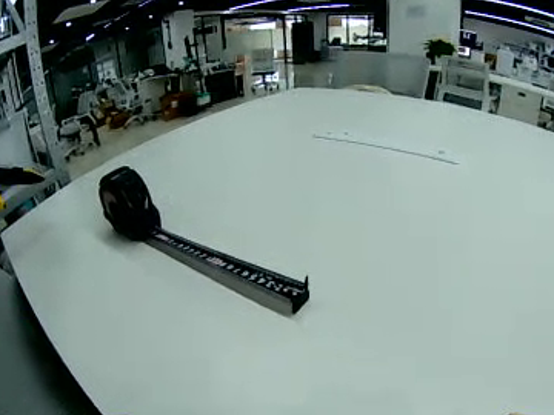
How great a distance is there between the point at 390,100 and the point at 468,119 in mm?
275

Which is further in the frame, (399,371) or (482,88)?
(482,88)

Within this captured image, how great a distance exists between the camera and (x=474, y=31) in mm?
4679

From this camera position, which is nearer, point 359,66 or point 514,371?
point 514,371

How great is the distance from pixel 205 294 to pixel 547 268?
361 mm

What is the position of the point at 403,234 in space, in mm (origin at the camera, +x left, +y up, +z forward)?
(-138, -27, 337)

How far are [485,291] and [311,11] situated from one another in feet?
22.072

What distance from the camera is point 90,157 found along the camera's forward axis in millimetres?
3753

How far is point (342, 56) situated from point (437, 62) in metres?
2.287

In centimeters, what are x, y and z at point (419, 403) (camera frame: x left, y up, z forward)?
(-9.2, -12.7, 17.0)

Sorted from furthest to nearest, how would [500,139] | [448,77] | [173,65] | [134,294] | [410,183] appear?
[173,65]
[448,77]
[500,139]
[410,183]
[134,294]

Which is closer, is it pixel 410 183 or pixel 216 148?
pixel 410 183

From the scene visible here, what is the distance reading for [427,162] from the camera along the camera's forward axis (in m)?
0.512

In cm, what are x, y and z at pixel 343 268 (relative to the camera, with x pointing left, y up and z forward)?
(-6.3, -5.7, 30.0)

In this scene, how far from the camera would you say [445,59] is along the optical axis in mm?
2575

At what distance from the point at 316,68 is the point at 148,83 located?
2982mm

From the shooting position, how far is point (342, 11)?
17.815 feet

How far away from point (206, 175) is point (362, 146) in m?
0.284

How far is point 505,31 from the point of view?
4.243 m

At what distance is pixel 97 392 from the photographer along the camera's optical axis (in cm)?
20.3

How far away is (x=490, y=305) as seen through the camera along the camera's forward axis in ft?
0.761

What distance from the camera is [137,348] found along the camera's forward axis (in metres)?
0.241

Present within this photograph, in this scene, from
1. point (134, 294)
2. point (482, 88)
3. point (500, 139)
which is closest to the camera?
point (134, 294)
